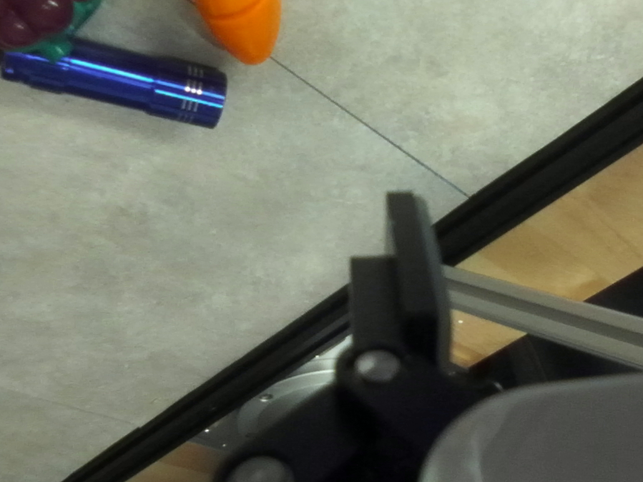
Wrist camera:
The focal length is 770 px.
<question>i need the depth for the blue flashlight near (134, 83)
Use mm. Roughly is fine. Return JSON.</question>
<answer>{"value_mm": 315}</answer>
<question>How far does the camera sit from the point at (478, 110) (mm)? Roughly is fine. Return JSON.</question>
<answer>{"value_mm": 372}</answer>
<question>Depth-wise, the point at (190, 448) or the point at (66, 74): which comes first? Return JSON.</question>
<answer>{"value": "point at (66, 74)"}</answer>
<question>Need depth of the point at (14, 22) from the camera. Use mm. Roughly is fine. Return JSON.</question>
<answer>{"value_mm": 262}</answer>
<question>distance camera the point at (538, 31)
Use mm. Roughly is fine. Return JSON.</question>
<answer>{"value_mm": 340}</answer>
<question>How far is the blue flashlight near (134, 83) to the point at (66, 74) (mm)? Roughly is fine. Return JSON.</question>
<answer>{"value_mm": 26}</answer>
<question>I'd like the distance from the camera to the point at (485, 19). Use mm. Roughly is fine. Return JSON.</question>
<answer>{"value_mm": 332}</answer>
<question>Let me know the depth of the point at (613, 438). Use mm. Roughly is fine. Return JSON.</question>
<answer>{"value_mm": 75}</answer>
